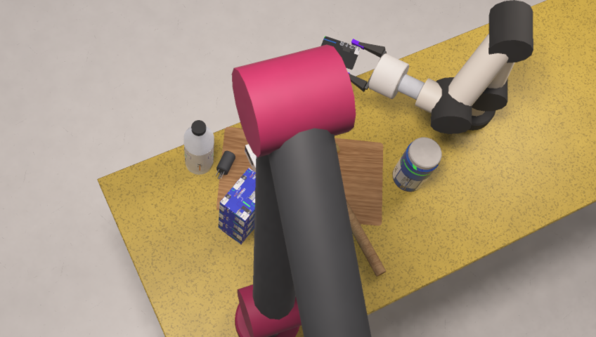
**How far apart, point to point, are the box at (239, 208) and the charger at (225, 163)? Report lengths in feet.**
Approximately 0.7 ft

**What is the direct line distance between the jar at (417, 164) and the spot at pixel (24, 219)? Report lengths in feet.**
Approximately 4.2 ft

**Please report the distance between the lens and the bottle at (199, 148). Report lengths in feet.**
Approximately 5.1 ft

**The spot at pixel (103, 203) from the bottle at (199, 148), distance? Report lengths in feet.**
Approximately 2.8 ft

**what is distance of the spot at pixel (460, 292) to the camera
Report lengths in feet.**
Approximately 7.6 ft

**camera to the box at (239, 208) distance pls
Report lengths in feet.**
Approximately 4.8 ft

